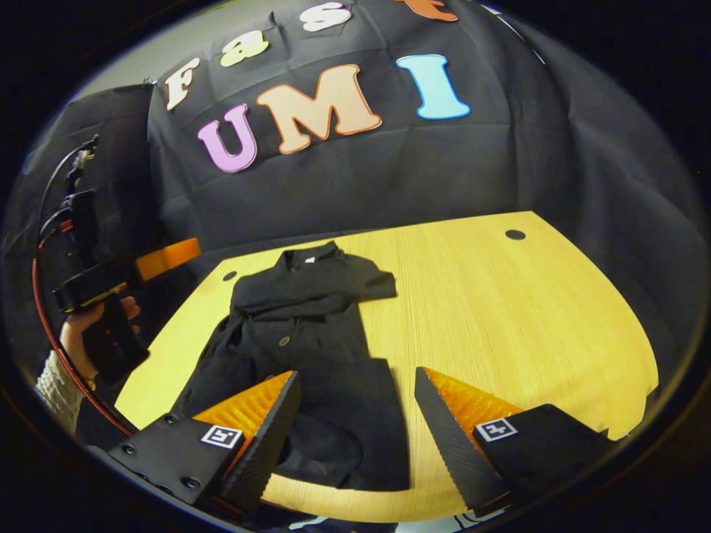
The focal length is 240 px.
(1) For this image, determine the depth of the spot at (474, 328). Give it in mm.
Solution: ~340 millimetres.
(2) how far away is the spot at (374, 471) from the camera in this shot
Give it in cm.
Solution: ~17.7 centimetres.
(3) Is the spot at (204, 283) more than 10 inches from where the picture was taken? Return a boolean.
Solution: True
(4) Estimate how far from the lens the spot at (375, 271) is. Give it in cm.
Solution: ~52.2 centimetres.
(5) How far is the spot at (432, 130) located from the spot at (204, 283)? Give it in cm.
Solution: ~88.8 centimetres.
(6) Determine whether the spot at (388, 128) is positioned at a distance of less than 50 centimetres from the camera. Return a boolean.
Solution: False
